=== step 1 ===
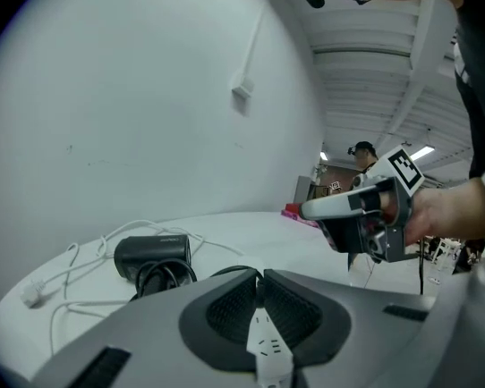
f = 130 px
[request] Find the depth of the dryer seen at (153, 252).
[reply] Somewhere near 17.3 cm.
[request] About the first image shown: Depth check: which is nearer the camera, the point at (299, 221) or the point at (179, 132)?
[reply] the point at (179, 132)
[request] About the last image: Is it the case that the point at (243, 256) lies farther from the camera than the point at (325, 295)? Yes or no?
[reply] yes
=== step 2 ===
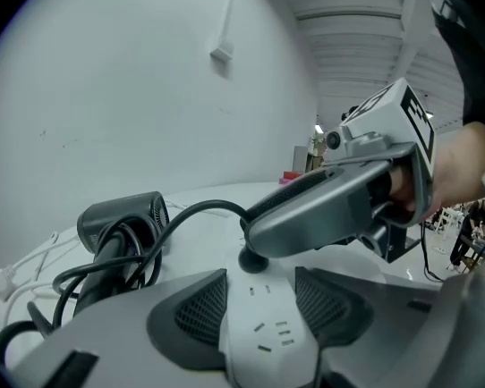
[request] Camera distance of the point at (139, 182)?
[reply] Depth: 35.0 cm.
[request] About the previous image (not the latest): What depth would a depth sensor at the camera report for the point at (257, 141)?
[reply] Roughly 70.8 cm from the viewpoint.
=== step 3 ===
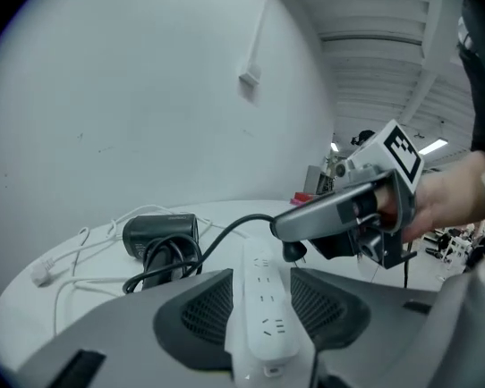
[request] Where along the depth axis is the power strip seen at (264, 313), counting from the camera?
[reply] About 11.6 cm.
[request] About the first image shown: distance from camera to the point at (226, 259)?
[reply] I'd say 28.3 cm.
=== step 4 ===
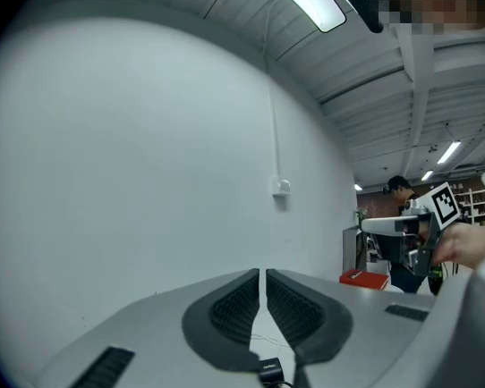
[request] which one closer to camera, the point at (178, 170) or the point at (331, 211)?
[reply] The closer one is the point at (178, 170).
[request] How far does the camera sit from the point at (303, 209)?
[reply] Approximately 74.8 cm.
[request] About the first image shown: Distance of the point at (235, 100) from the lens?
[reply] Maybe 53.6 cm.
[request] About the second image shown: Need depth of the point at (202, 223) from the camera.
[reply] Maybe 25.0 cm.
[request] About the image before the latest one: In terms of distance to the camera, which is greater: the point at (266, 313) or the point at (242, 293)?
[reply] It's the point at (242, 293).
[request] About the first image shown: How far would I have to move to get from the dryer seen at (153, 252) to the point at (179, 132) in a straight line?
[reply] roughly 37.4 cm
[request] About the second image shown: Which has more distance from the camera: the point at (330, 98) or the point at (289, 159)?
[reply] The point at (330, 98) is deeper.
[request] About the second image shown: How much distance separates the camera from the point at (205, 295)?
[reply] Depth: 6.3 cm.
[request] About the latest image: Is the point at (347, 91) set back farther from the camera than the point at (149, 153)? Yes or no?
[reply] yes
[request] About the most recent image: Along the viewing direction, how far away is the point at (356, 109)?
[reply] 132.5 cm or so.
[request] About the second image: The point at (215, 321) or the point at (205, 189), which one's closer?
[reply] the point at (215, 321)
